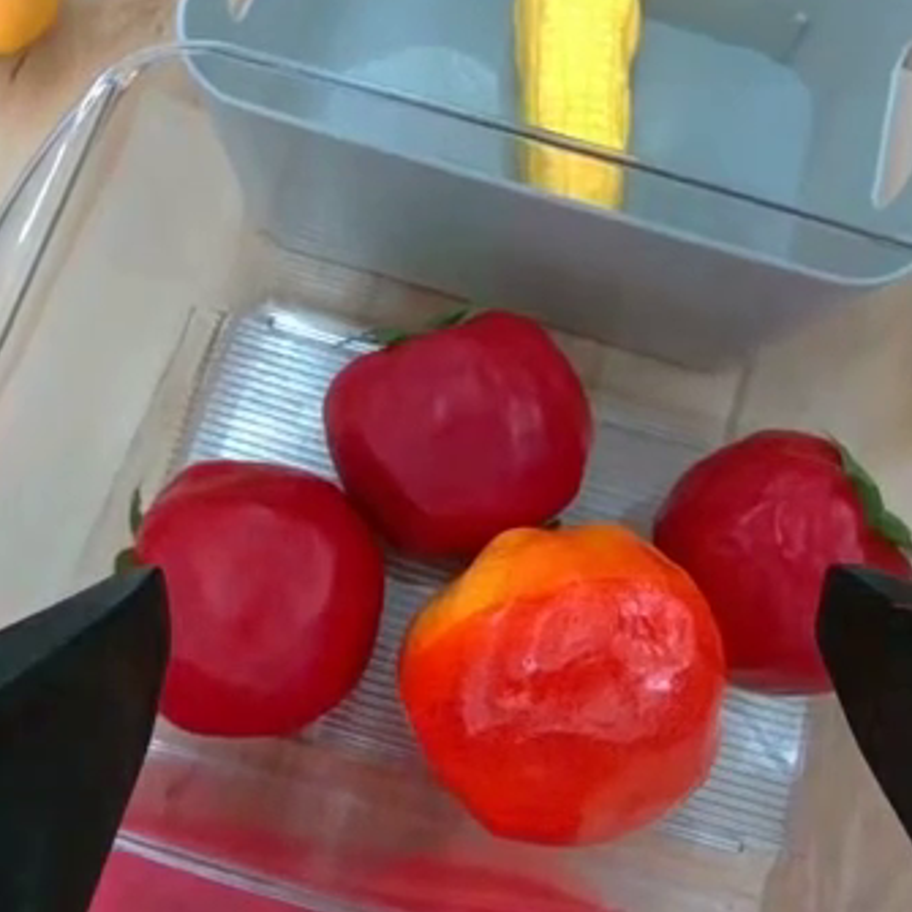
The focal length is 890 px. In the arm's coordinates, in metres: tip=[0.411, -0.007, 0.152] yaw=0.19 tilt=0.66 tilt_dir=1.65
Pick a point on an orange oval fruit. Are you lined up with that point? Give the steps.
Orange oval fruit: pixel (559, 657)
Going straight down, the gripper lands at: (429, 668)
Gap right in the image ≈ 0.026 m
Gap up in the image ≈ 0.001 m
Image right, in the arm's axes = (cos(yaw), sin(yaw)) = (cos(0.19), sin(0.19)) = (0.982, 0.189)
Image up, in the arm's axes = (-sin(yaw), cos(yaw)) = (-0.189, 0.982)
Move = gap right × image right + gap up × image up = 0.026 × (0.982, 0.189) + 0.001 × (-0.189, 0.982) = (0.025, 0.006) m
New position = tip + move = (0.411, -0.007) + (0.025, 0.006) = (0.436, -0.001) m
Distance to move = √(0.025² + 0.006²) = 0.026 m
Lined up (within 0.02 m)? 0.026 ≥ 0.02, so no
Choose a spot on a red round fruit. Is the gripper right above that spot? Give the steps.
Red round fruit: pixel (257, 540)
Going straight down, the gripper lands at: (429, 668)
Gap right in the image ≈ -0.038 m
Gap up in the image ≈ 0.028 m
Image right, in the arm's axes = (cos(yaw), sin(yaw)) = (cos(0.19), sin(0.19)) = (0.982, 0.189)
Image up, in the arm's axes = (-sin(yaw), cos(yaw)) = (-0.189, 0.982)
Move = gap right × image right + gap up × image up = -0.038 × (0.982, 0.189) + 0.028 × (-0.189, 0.982) = (-0.043, 0.020) m
New position = tip + move = (0.411, -0.007) + (-0.043, 0.020) = (0.368, 0.013) m
Distance to move = √((-0.043)² + 0.020²) = 0.047 m
Lined up (within 0.02 m)? 0.047 ≥ 0.02, so no
